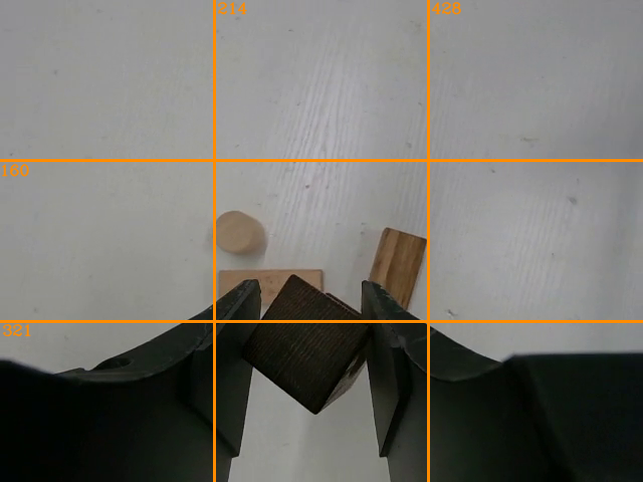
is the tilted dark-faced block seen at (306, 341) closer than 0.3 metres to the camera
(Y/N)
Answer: Y
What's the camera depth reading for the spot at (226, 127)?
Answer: 0.304 metres
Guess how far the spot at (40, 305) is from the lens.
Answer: 0.308 metres
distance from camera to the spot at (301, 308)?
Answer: 0.119 metres
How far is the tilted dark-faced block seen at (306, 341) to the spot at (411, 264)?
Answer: 0.159 metres
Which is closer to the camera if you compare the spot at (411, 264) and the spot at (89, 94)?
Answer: the spot at (411, 264)
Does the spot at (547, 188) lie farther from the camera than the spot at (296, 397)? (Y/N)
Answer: Y
